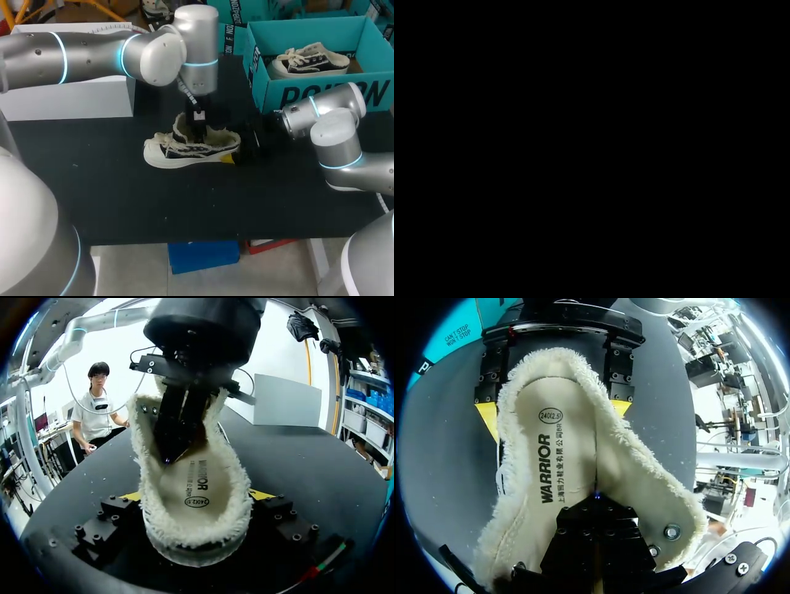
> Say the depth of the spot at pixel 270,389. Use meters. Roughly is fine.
0.29 m.
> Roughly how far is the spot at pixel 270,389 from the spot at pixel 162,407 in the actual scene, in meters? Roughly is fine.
0.30 m.
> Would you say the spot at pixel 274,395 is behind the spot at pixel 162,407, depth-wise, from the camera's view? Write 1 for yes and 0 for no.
1
